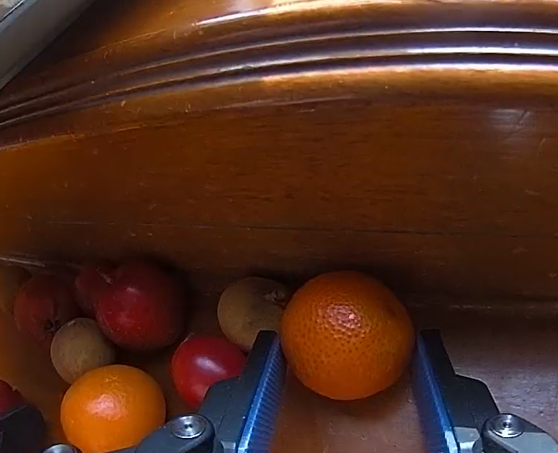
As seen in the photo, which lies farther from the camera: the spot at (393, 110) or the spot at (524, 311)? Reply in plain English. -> The farther one is the spot at (524, 311).
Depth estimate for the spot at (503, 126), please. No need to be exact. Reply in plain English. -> That's 3 inches.
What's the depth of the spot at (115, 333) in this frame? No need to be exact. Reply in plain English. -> 6 inches from the camera.
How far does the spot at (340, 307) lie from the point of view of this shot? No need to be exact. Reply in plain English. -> About 4 inches from the camera.
